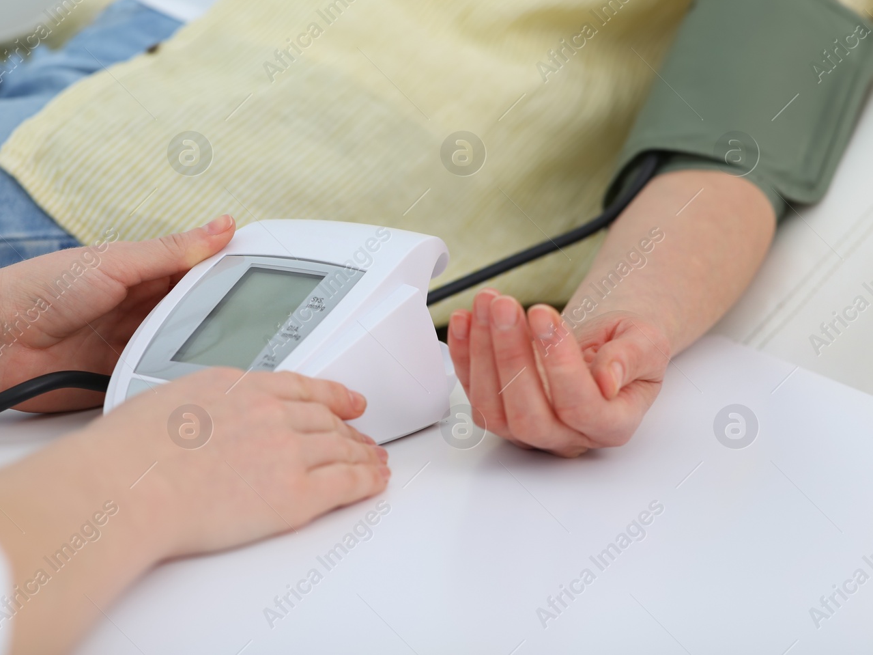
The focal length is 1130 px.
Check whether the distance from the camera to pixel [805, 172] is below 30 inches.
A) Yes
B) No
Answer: A) Yes
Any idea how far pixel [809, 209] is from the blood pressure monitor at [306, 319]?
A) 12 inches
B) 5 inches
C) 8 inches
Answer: A) 12 inches
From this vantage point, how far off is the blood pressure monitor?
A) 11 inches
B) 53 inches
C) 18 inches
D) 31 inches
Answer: C) 18 inches
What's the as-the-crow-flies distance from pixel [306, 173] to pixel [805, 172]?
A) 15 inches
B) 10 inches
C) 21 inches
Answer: B) 10 inches
